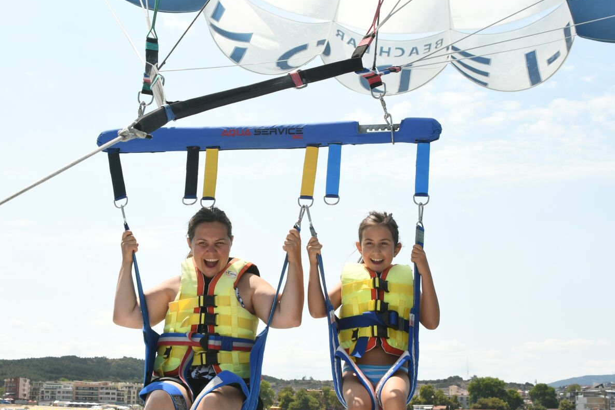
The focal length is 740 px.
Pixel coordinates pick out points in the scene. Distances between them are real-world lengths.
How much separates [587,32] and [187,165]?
3.57 metres

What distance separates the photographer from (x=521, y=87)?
5.96 meters

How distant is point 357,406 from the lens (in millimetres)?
3271

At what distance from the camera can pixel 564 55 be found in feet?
19.3

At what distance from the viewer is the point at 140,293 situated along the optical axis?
3330mm

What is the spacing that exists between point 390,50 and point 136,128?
142 inches

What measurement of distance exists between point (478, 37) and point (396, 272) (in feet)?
10.0

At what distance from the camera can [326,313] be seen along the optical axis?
3544mm

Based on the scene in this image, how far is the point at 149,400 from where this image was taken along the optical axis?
290 cm

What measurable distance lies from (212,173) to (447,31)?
10.6ft

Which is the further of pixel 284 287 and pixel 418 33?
pixel 418 33

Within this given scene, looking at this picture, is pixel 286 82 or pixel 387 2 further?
pixel 387 2

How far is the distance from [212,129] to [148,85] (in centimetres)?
56

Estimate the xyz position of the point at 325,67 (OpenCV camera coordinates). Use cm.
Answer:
(8, -63, 344)

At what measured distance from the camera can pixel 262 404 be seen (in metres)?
3.25

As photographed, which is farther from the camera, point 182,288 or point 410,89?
point 410,89

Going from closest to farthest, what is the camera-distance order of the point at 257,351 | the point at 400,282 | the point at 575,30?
the point at 257,351 < the point at 400,282 < the point at 575,30

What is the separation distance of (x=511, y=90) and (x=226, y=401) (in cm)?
401

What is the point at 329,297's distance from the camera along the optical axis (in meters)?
3.57

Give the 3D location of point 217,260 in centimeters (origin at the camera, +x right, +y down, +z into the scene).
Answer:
(-42, 26, 346)

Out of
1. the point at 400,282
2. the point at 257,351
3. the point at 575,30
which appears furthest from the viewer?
the point at 575,30

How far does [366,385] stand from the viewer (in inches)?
133

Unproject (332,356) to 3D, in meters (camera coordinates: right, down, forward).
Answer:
(0.12, 0.73, 3.54)
